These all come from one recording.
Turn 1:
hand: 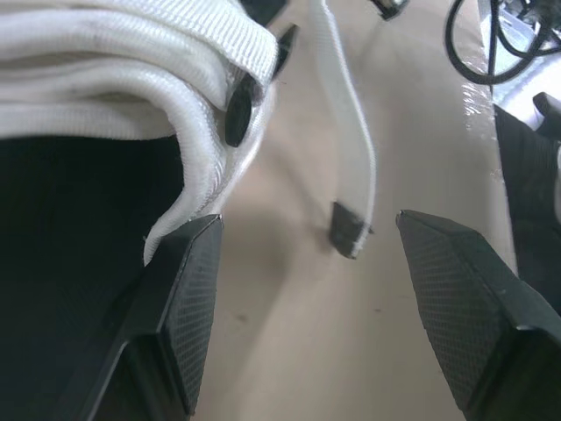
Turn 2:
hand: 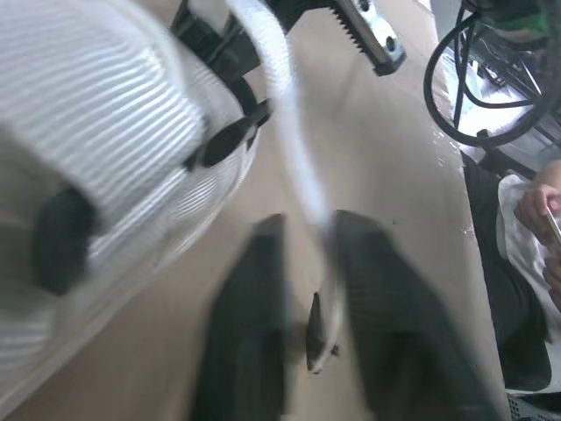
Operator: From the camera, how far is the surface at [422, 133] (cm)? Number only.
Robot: 28.3
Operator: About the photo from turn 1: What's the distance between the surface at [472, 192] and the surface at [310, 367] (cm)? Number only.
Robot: 16.6
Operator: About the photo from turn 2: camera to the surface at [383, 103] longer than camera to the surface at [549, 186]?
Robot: No
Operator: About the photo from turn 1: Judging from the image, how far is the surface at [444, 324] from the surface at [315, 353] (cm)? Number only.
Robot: 7.0
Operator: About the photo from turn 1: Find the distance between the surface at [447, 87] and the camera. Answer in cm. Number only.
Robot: 28.8
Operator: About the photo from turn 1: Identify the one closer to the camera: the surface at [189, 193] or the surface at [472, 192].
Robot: surface at [189, 193]
